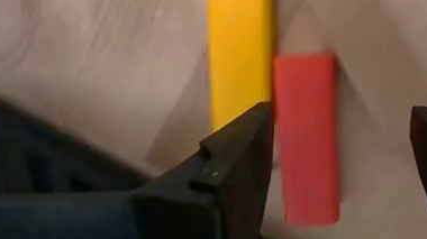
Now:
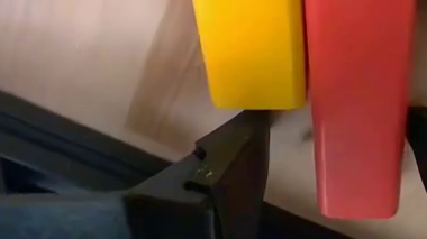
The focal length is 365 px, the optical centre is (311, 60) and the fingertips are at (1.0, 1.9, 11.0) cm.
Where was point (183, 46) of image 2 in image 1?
[193, 107]
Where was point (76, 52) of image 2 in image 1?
[123, 108]
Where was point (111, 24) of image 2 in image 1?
[150, 91]
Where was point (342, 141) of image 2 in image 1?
[298, 170]
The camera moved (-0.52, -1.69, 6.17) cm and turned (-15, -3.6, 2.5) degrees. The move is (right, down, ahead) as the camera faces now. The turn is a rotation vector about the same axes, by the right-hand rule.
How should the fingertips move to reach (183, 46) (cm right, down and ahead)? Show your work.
In image 1: (193, 107)
Lens distortion: small
Corrected for the turn = (193, 107) rotated by (15, 3.6, -2.5) degrees = (218, 15)
Disparity in x = 218 - 183 = 35 px
Pixels from centre = 218 - 311 = -93 px
Depth = (focal length * move right - pixels from centre * move ahead) / disparity = (365 * (-0.52) - (-93) * 6.17) / 35 = (-189.8 - (-573.81)) / 35 = 384.01 / 35 = 11.0 cm
Right of the camera = (x - centre x) * depth / focal length = (183 - 311) * 11.0 / 365 = -3.9 cm
Down from the camera = (y - centre y) * depth / focal length = (46 - 60) * 11.0 / 365 = -0.4 cm
From the fingertips = (right, down, depth) - fingertips = (-3.9, -0.4, 11.0) - (1.0, 1.9, 11.0) = (-4.9, -2.3, 0.0) cm
Between the fingers? no
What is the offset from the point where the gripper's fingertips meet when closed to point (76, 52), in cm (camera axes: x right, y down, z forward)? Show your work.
In image 1: (123, 108)
Lens distortion: small
Corrected for the turn = (123, 108) rotated by (15, 3.6, -2.5) degrees = (152, 19)
Disparity in x = 152 - 76 = 76 px
Pixels from centre = 152 - 311 = -159 px
Depth = (focal length * move right - pixels from centre * move ahead) / disparity = (365 * (-0.52) - (-159) * 6.17) / 76 = (-189.8 - (-981.03)) / 76 = 791.23 / 76 = 10.4 cm
Right of the camera = (x - centre x) * depth / focal length = (76 - 311) * 10.4 / 365 = -6.7 cm
Down from the camera = (y - centre y) * depth / focal length = (52 - 60) * 10.4 / 365 = -0.2 cm
From the fingertips = (right, down, depth) - fingertips = (-6.7, -0.2, 10.4) - (1.0, 1.9, 11.0) = (-7.7, -2.1, -0.6) cm
Between the fingers? no
